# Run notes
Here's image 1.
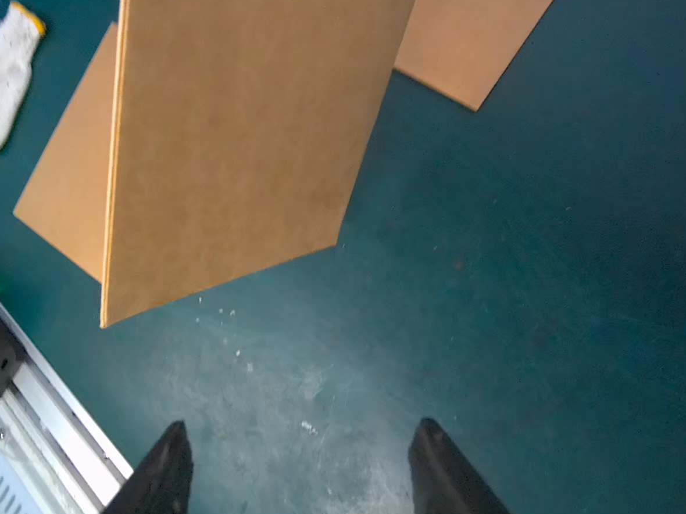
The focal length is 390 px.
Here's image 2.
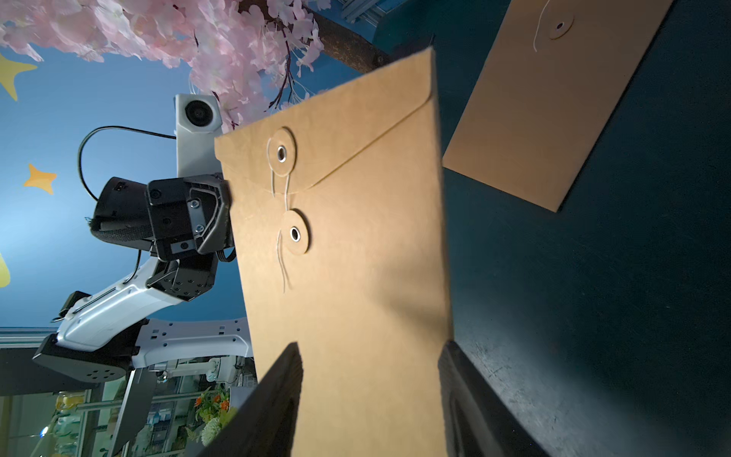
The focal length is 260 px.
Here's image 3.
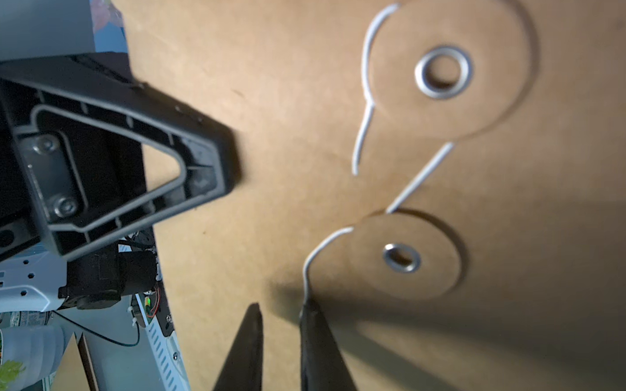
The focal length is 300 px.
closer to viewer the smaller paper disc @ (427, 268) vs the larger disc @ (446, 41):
The larger disc.
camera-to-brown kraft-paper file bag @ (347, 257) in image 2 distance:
12.4 centimetres.
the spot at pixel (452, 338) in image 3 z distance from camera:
8.2 centimetres.
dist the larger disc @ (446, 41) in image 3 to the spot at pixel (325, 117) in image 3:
2.6 centimetres.
